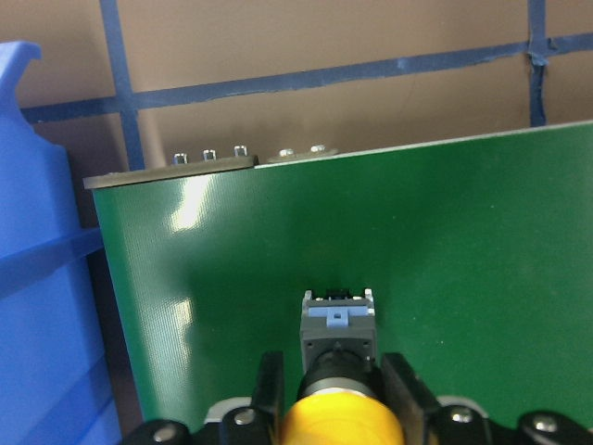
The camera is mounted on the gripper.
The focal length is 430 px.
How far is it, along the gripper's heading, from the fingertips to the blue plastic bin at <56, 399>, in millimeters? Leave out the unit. 57
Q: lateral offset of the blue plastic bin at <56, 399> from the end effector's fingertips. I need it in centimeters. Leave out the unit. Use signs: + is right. -13.9
